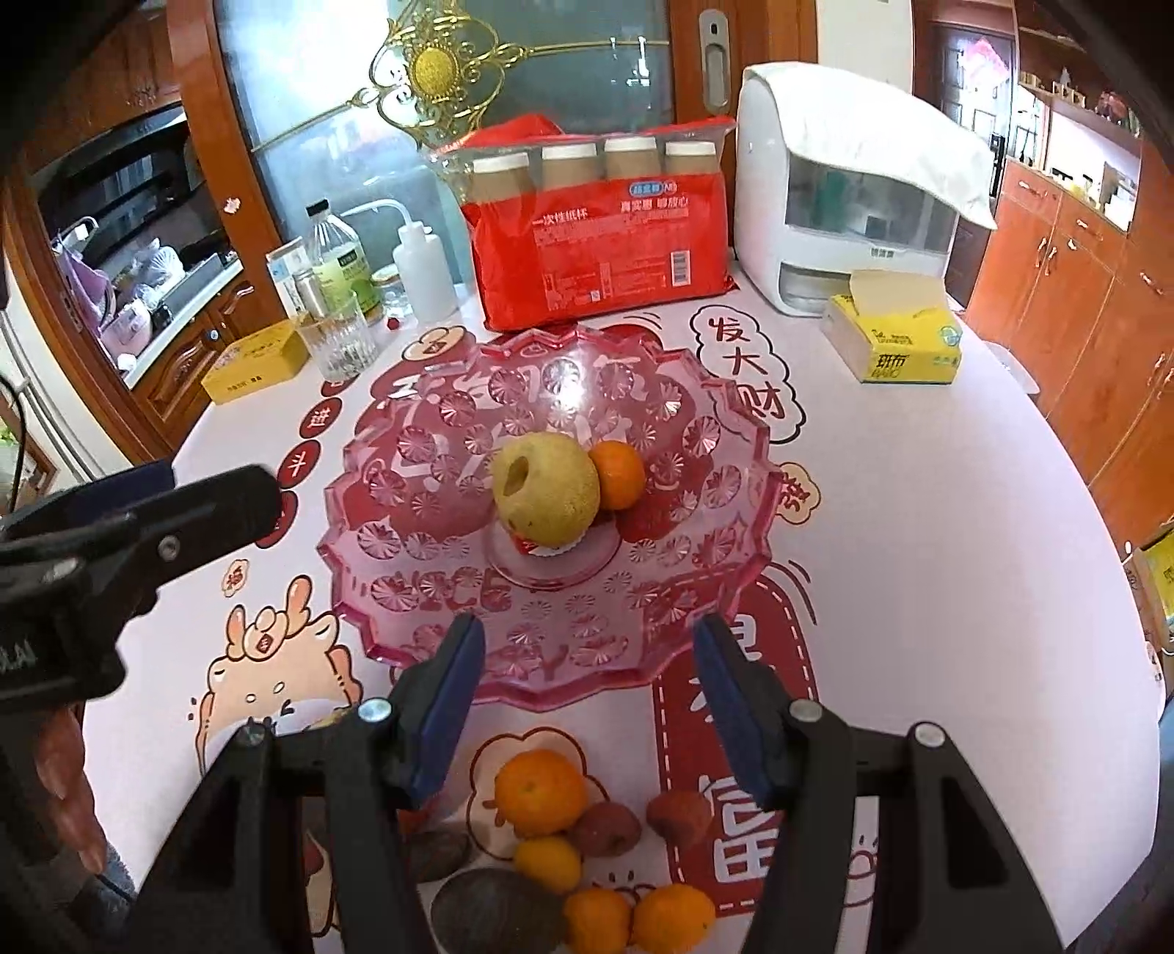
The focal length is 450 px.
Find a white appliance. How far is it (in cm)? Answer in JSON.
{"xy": [837, 216], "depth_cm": 33.5}
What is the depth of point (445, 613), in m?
0.244
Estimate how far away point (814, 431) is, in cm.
34.0
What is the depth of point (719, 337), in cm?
42.7
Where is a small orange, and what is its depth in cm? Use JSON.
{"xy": [617, 461], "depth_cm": 28.0}
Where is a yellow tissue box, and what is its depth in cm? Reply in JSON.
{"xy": [894, 332], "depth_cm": 33.8}
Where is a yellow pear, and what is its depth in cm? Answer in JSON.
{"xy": [544, 478], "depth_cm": 25.1}
